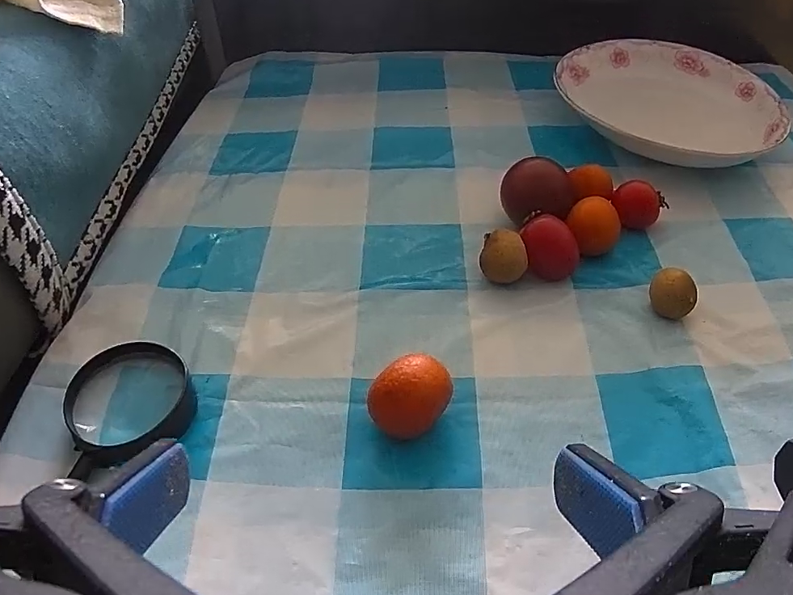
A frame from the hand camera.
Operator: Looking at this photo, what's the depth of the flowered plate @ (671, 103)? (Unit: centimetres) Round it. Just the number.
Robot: 41
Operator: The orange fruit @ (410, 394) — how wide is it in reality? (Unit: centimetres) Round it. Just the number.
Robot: 4
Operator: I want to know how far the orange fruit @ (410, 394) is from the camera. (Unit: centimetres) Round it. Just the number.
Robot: 23
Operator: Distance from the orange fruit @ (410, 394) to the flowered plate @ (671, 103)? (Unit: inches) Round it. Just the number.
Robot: 14
